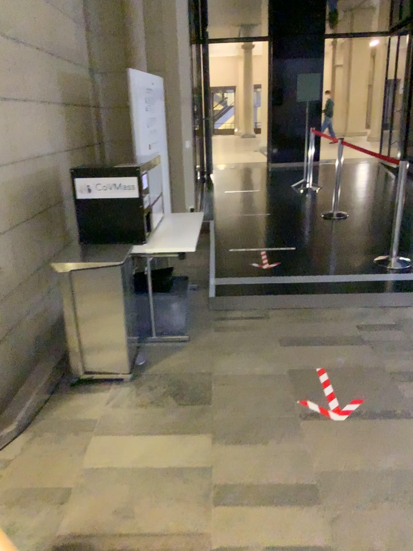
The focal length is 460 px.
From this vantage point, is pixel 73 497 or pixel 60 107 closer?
pixel 73 497

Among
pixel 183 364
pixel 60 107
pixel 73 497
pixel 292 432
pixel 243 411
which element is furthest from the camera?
pixel 60 107

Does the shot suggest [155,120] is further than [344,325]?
Yes

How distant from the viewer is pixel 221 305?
3.82m

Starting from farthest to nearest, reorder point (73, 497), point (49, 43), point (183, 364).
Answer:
point (49, 43) > point (183, 364) > point (73, 497)

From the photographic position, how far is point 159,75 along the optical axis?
4992mm

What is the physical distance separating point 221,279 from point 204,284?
0.54 ft

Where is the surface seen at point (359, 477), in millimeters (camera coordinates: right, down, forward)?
(661, 896, 1979)

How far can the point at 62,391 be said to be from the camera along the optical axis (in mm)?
2693

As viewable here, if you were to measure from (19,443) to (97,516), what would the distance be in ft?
2.15

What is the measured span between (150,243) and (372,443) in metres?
1.77

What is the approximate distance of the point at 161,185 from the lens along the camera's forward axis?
4773 millimetres

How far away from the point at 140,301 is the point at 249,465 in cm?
158

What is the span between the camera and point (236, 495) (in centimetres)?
191

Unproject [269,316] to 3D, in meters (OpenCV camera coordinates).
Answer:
(0.50, 0.37, 3.60)

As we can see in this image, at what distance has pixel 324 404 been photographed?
8.14 ft

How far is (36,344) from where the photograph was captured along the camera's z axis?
128 inches

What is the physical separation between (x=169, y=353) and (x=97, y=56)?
326 cm

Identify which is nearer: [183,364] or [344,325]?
[183,364]

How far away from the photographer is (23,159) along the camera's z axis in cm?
308

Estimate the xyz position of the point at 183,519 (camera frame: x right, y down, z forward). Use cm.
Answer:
(-9, 98, 180)

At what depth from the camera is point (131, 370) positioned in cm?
286

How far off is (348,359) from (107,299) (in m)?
1.55
